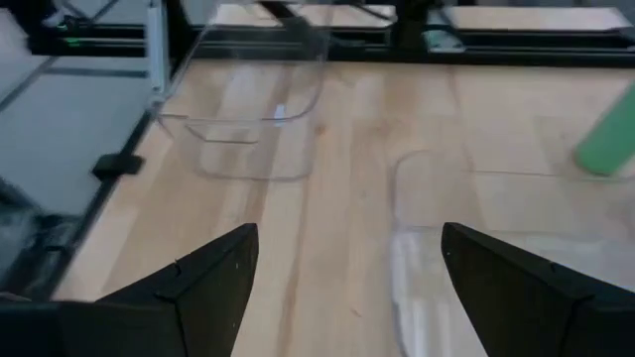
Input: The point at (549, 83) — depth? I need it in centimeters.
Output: 46.1 cm
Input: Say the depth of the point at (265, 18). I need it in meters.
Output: 0.479 m
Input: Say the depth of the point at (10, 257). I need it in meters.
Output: 0.288 m
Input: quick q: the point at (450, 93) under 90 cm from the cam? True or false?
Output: true
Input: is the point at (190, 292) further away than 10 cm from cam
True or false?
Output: false
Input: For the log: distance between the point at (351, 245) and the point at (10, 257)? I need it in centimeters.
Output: 31.5 cm
